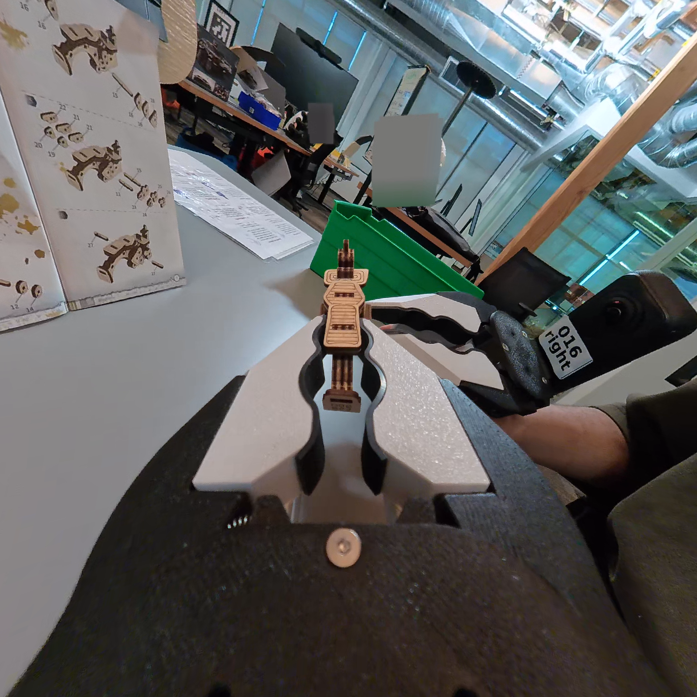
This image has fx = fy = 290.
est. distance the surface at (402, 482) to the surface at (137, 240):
9.3 inches.
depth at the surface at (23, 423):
4.9 inches.
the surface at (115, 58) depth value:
6.7 inches.
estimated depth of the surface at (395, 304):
6.7 inches.
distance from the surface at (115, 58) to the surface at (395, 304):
8.5 inches.
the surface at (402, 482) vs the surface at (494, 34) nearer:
The surface at (402, 482).
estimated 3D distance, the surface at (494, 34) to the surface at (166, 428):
225.6 inches.
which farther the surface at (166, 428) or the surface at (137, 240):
The surface at (137, 240).
